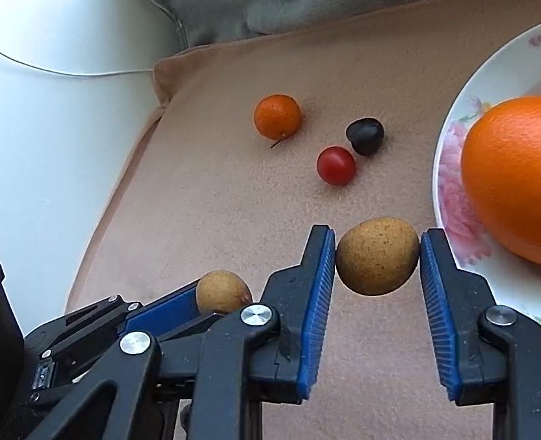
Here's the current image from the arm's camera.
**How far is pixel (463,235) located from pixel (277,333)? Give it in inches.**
About 4.4in, straight-line.

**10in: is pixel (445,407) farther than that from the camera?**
no

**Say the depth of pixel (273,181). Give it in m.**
Somewhere near 0.309m.

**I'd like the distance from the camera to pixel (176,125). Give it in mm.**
The depth is 471mm.

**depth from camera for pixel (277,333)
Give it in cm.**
Depth: 8.6cm.

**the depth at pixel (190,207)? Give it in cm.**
I'd estimate 37.1cm.

